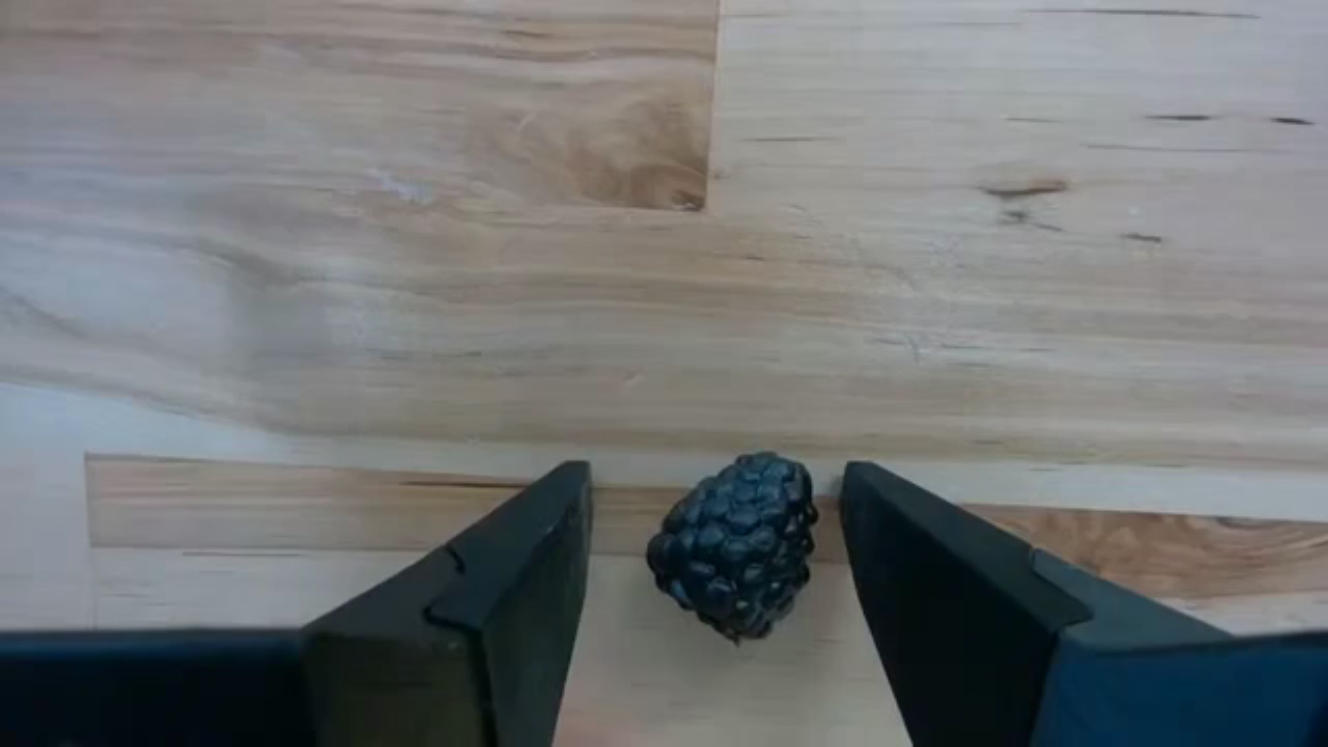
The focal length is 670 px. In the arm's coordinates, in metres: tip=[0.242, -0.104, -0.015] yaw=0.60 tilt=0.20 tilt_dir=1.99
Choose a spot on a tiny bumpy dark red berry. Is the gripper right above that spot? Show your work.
Tiny bumpy dark red berry: pixel (731, 548)
Spot straight below the gripper: (731, 496)
Gap right in the image ≈ -0.002 m
Gap up in the image ≈ -0.001 m
Image right, in the arm's axes = (cos(yaw), sin(yaw)) = (cos(0.60), sin(0.60)) = (0.825, 0.565)
Image up, in the arm's axes = (-sin(yaw), cos(yaw)) = (-0.565, 0.825)
Move = gap right × image right + gap up × image up = -0.002 × (0.825, 0.565) + (-0.001) × (-0.565, 0.825) = (-0.001, -0.002) m
Target = tip + move = (0.242, -0.104) + (-0.001, -0.002) = (0.241, -0.106) m
Distance to move = √((-0.001)² + (-0.002)²) = 0.002 m
Lined up (within 0.02 m)? 0.002 < 0.02, so yes
